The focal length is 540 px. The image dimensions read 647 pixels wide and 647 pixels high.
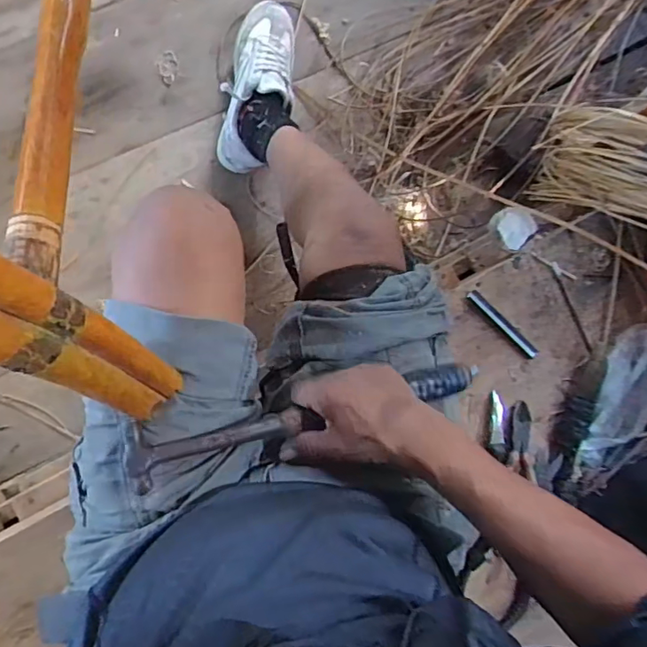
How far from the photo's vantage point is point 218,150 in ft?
2.865

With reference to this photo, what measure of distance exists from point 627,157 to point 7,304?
0.695m

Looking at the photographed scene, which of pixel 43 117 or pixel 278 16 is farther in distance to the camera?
pixel 278 16

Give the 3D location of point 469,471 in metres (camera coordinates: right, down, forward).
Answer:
(0.109, 0.110, 0.402)

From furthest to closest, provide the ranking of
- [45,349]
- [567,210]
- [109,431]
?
[567,210], [109,431], [45,349]

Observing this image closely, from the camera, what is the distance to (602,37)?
3.199 ft

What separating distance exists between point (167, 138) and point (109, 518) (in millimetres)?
659

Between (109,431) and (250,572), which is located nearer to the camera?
(250,572)

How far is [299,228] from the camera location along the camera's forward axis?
0.672 meters

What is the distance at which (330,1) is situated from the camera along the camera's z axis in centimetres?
94.1

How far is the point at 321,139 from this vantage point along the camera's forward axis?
0.907 metres

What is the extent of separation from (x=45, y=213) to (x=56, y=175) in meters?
0.029

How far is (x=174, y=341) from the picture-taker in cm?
41.8

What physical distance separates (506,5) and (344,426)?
2.835 feet

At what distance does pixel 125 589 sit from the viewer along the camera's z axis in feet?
1.235

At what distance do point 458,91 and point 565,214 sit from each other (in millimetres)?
325

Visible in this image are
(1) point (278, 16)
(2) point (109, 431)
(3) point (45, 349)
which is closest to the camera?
(3) point (45, 349)

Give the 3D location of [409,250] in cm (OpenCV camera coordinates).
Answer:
(14.7, -12.4, 91.5)

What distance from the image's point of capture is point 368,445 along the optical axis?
412mm

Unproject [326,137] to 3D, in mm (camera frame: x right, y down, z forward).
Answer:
(5, -311, 902)

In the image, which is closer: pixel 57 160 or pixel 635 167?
pixel 57 160

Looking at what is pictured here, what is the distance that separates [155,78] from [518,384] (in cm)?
73.8

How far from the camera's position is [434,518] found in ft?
1.644
